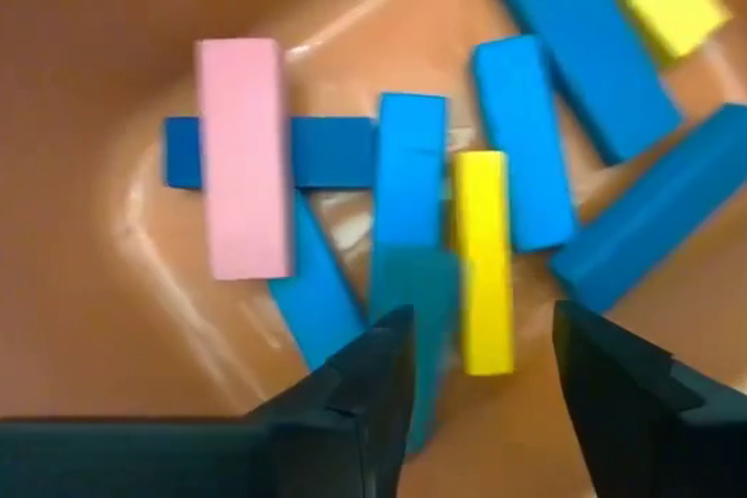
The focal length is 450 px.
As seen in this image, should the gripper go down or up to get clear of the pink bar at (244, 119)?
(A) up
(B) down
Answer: (B) down
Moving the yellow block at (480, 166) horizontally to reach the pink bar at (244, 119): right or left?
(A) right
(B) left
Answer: (B) left
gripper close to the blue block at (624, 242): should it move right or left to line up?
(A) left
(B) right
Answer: (B) right
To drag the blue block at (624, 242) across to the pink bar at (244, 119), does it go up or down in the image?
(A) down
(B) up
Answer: (B) up
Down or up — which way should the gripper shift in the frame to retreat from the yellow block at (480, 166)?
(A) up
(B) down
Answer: (B) down
